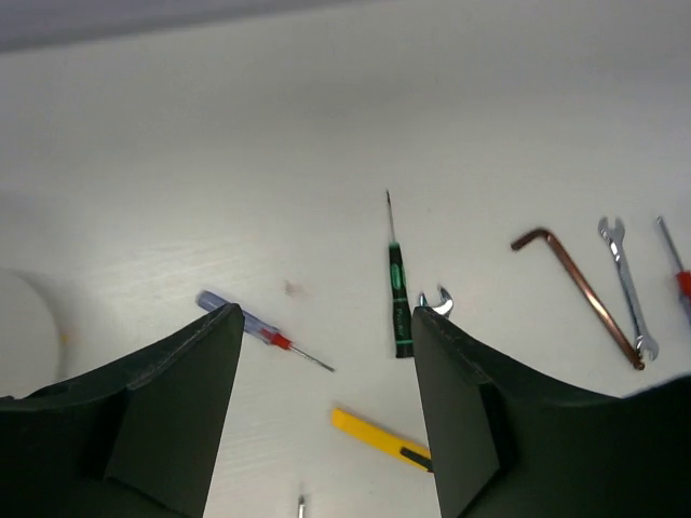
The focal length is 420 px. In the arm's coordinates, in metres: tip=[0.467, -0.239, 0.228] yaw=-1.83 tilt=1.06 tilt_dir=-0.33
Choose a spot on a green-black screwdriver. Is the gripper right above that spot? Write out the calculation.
Green-black screwdriver: pixel (402, 310)
Going straight down, the gripper lands at: (300, 329)
Error right in the image: about 0.082 m
Error up in the image: about 0.016 m
Image right, in the arm's axes = (cos(yaw), sin(yaw)) = (cos(-1.83), sin(-1.83)) = (-0.256, -0.967)
Image up, in the arm's axes = (-sin(yaw), cos(yaw)) = (0.967, -0.256)
Move = error right * image right + error up * image up = 0.082 * (-0.256, -0.967) + 0.016 * (0.967, -0.256) = (-0.006, -0.083) m
Target = tip + move = (0.467, -0.239) + (-0.006, -0.083) = (0.461, -0.322) m
Distance to move = sqrt((-0.006)^2 + (-0.083)^2) = 0.083 m
Lined up (within 0.02 m)? 0.083 >= 0.02, so no
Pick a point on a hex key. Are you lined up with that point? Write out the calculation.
Hex key: pixel (541, 232)
Going straight down, the gripper lands at: (300, 329)
Error right in the image: about 0.212 m
Error up in the image: about 0.087 m
Image right, in the arm's axes = (cos(yaw), sin(yaw)) = (cos(-1.83), sin(-1.83)) = (-0.256, -0.967)
Image up, in the arm's axes = (-sin(yaw), cos(yaw)) = (0.967, -0.256)
Move = error right * image right + error up * image up = 0.212 * (-0.256, -0.967) + 0.087 * (0.967, -0.256) = (0.030, -0.227) m
Target = tip + move = (0.467, -0.239) + (0.030, -0.227) = (0.497, -0.466) m
Distance to move = sqrt(0.030^2 + (-0.227)^2) = 0.229 m
Lined up (within 0.02 m)? 0.229 >= 0.02, so no
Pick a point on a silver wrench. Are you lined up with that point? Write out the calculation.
Silver wrench: pixel (612, 236)
Going straight down, the gripper lands at: (300, 329)
Error right in the image: about 0.283 m
Error up in the image: about 0.087 m
Image right, in the arm's axes = (cos(yaw), sin(yaw)) = (cos(-1.83), sin(-1.83)) = (-0.256, -0.967)
Image up, in the arm's axes = (-sin(yaw), cos(yaw)) = (0.967, -0.256)
Move = error right * image right + error up * image up = 0.283 * (-0.256, -0.967) + 0.087 * (0.967, -0.256) = (0.012, -0.296) m
Target = tip + move = (0.467, -0.239) + (0.012, -0.296) = (0.479, -0.535) m
Distance to move = sqrt(0.012^2 + (-0.296)^2) = 0.296 m
Lined up (within 0.02 m)? 0.296 >= 0.02, so no
